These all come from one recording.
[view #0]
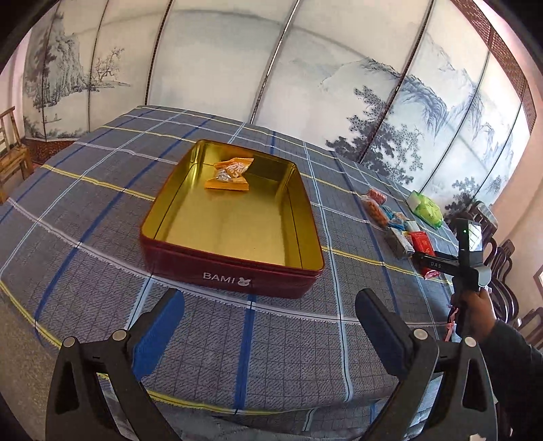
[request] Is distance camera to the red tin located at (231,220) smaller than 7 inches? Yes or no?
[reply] no
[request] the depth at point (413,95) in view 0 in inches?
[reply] ~23.6 inches
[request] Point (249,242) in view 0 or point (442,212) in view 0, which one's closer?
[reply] point (249,242) in view 0
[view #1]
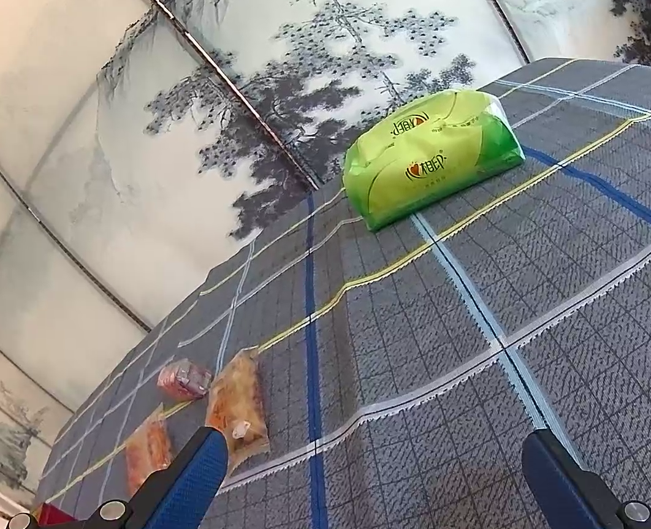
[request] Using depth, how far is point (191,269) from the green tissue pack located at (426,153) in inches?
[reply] ~23.5 inches
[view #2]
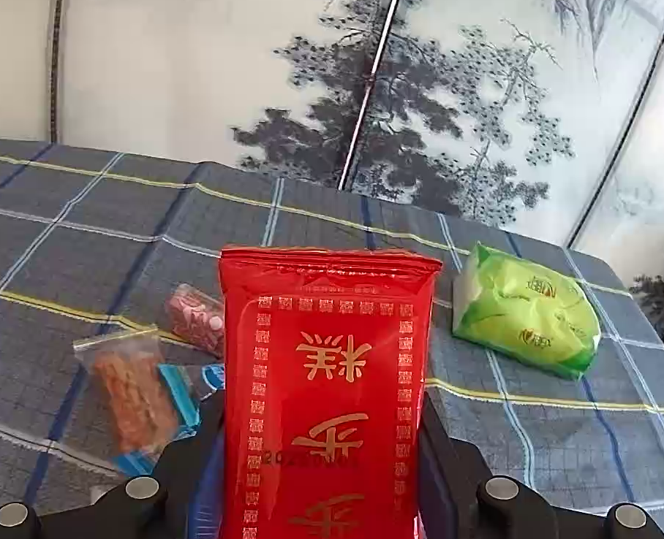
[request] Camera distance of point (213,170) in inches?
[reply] ~20.3 inches
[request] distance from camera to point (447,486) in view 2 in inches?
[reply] ~3.0 inches
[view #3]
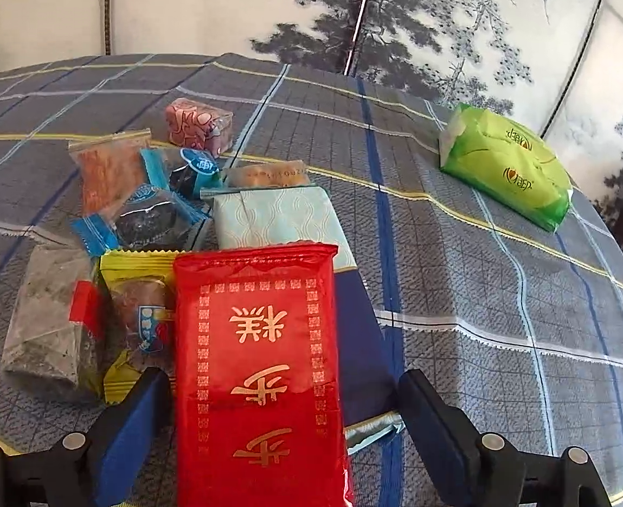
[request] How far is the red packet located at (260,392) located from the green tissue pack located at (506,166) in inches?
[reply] ~10.7 inches
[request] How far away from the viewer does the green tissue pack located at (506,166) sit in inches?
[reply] ~9.9 inches
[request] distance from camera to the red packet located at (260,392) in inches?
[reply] ~3.7 inches
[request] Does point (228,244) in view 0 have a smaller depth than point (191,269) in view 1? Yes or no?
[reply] yes
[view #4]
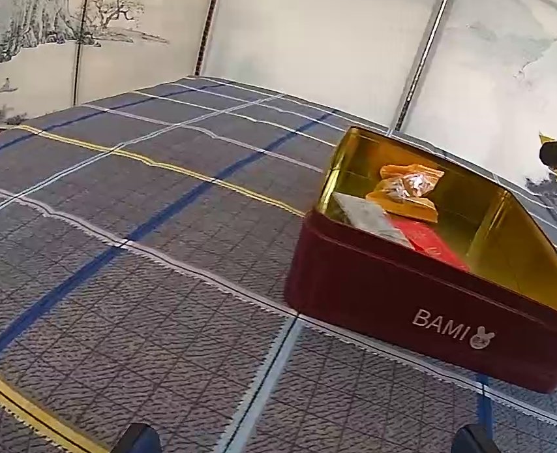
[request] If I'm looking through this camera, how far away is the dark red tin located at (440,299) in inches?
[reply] ~6.9 inches
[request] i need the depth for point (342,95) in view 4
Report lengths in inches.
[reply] ~34.5 inches
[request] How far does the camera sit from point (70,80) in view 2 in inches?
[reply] ~23.1 inches
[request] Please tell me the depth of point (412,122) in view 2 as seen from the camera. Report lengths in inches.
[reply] ~25.6 inches
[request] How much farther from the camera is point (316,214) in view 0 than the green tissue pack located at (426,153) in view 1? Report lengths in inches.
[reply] 3.8 inches
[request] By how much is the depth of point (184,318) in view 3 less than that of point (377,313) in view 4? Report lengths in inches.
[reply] 3.1 inches
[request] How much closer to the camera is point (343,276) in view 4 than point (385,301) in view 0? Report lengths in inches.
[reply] 2.9 inches
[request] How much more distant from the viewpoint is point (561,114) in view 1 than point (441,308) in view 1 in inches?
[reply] ~3.2 inches
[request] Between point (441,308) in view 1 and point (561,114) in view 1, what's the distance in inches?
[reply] ~9.1 inches
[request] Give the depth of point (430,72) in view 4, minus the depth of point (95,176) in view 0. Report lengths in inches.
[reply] 21.7 inches
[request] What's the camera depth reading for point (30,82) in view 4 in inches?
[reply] ~45.9 inches
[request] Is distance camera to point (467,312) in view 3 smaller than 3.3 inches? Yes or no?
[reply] no
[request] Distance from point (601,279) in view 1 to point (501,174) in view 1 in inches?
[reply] ~5.5 inches
